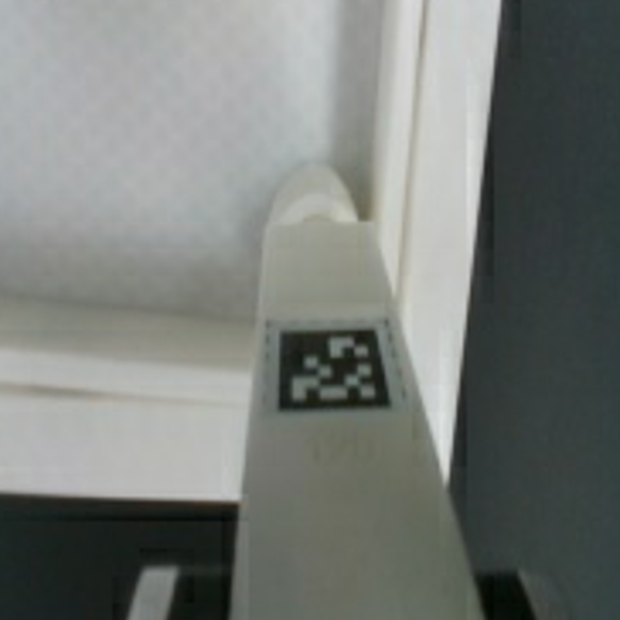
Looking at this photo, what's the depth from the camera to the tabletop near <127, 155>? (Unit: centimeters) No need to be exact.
19
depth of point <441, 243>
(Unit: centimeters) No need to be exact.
17
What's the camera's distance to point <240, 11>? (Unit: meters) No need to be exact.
0.18
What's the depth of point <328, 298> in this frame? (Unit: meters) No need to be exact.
0.11
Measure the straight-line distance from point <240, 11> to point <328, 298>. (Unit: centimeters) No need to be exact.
9
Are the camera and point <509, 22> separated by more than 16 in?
No.
